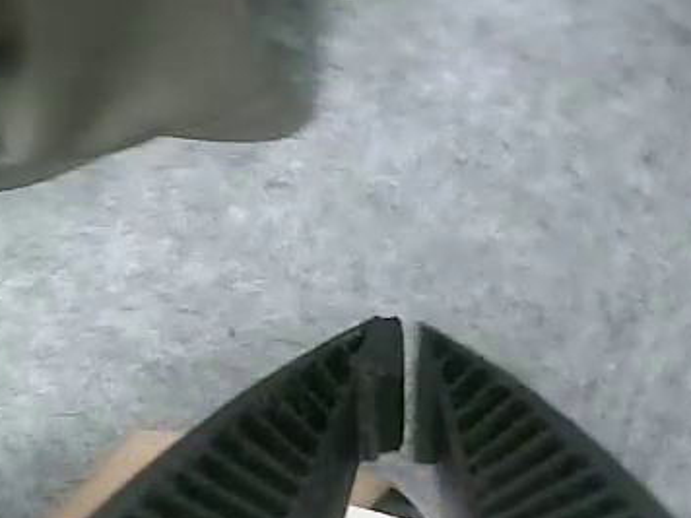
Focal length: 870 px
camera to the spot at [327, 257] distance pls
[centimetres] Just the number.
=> 23.2
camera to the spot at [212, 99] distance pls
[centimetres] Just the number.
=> 19.5
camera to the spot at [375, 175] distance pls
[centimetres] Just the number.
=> 22.4
